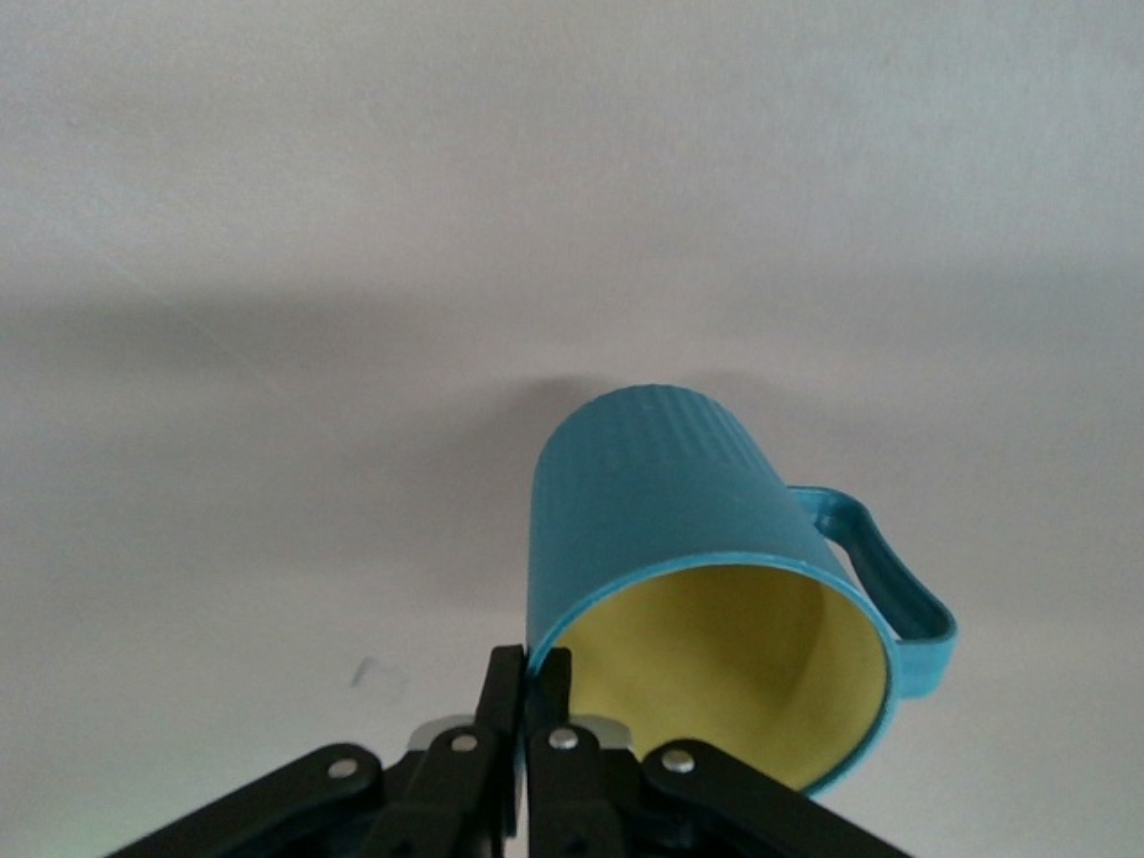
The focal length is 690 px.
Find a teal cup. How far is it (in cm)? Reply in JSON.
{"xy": [701, 599], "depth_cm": 21.8}
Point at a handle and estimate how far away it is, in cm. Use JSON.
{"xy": [923, 624], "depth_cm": 17.1}
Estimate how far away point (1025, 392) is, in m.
0.275
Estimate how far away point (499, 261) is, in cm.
26.4
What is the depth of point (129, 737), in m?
0.341
